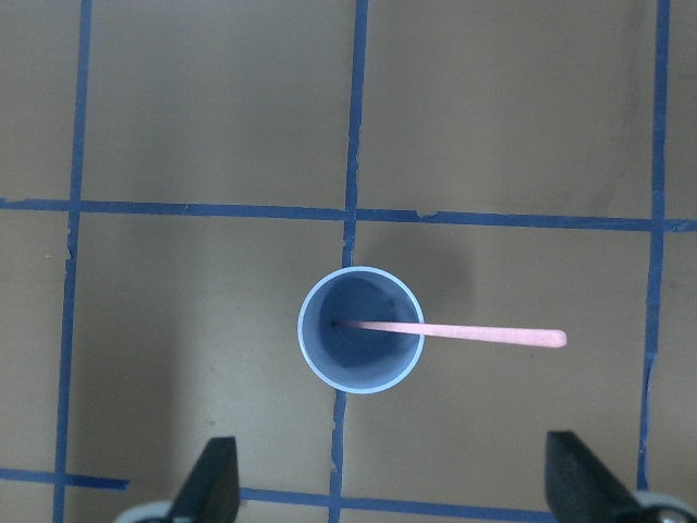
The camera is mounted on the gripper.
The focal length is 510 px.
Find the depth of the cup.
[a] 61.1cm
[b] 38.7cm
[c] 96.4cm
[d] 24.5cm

b

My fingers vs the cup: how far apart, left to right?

Left by 1.0cm

